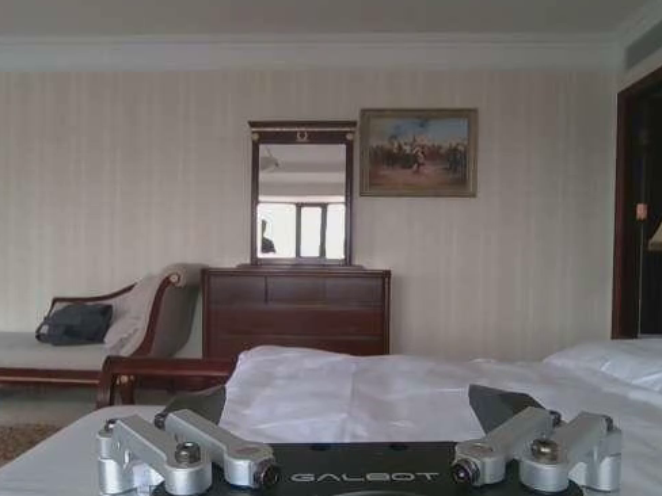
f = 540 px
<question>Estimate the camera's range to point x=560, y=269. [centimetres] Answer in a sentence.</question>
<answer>The depth at point x=560, y=269 is 370 cm.</answer>
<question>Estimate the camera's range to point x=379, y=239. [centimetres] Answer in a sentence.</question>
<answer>The depth at point x=379, y=239 is 374 cm.</answer>
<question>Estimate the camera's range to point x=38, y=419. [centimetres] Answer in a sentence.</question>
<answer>The depth at point x=38, y=419 is 291 cm.</answer>
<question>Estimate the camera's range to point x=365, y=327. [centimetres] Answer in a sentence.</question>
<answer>The depth at point x=365, y=327 is 324 cm.</answer>
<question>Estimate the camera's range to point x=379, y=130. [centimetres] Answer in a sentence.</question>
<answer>The depth at point x=379, y=130 is 374 cm.</answer>
